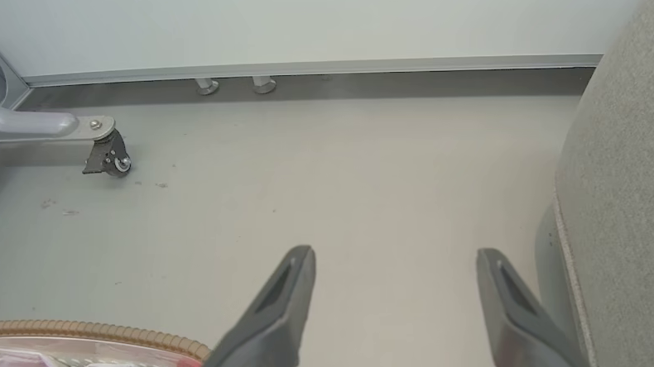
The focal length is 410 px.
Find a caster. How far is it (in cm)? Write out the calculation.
Position in the image: (109, 157)
Opposite edges: (106, 172), (110, 131)
Size in the image = √((110 - 106)² + (172 - 131)²) = 41 px
Real size ≈ 5.8 cm
Distance from the camera = focal length × real size / size in the image = 410 × 5.8 / 41 = 58.0 cm
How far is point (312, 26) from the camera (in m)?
0.540
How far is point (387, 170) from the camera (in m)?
0.555
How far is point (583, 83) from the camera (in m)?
0.621
